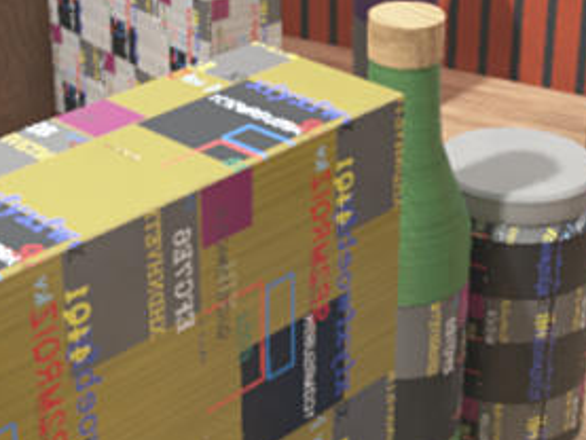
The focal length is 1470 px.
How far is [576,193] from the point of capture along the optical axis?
639mm

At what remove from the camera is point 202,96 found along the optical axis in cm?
41.0

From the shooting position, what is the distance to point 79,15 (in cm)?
97.2

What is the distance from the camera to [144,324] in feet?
1.19

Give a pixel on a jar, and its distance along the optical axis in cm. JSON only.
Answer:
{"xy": [527, 290], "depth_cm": 64.9}

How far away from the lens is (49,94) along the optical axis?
40.81 inches

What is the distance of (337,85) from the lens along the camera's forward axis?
1.366 ft

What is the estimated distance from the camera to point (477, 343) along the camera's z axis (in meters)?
0.67

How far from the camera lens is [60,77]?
102.0 cm

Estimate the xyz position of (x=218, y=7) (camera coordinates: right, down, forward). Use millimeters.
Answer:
(-44, -125, 855)
